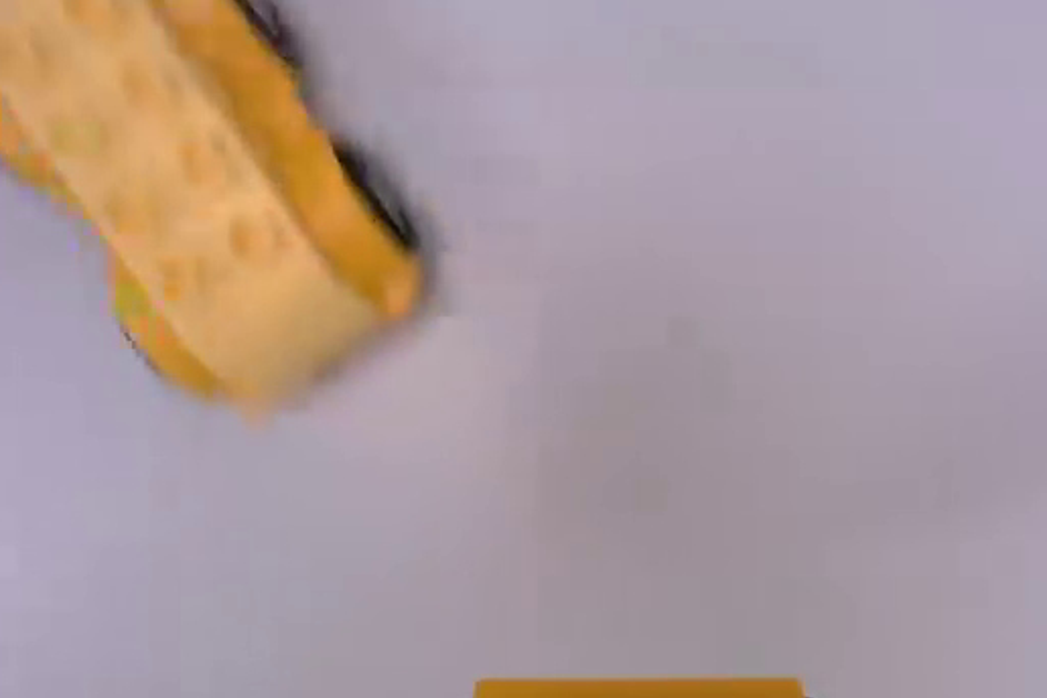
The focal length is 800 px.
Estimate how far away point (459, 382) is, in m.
0.196
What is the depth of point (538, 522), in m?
0.204
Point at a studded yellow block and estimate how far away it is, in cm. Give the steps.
Position in the image: (136, 96)
Endpoints: (87, 218), (286, 71)
Span in the image = √((286 - 87)² + (218 - 71)²) = 247 px
Physical span ≈ 4.7 cm
Depth = focal length · physical span / span in the image = 800 · 4.7 / 247 = 15.2 cm
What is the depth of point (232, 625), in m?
0.205
